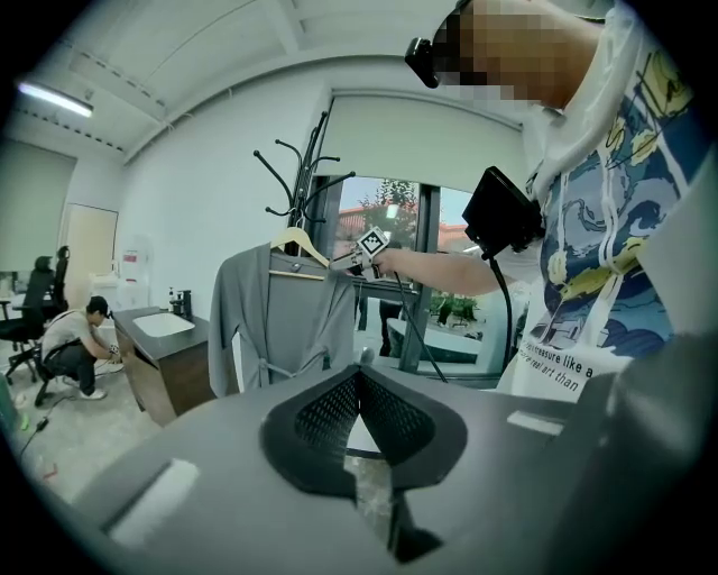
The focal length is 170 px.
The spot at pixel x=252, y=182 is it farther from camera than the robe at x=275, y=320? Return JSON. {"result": true}
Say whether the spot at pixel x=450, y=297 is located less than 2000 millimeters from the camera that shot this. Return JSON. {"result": true}
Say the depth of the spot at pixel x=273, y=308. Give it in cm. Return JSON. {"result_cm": 51.1}
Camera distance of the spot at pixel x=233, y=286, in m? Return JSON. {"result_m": 0.458}
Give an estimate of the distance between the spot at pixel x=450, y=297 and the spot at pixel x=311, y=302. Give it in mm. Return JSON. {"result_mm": 995}
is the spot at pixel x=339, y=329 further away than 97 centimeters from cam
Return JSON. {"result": false}
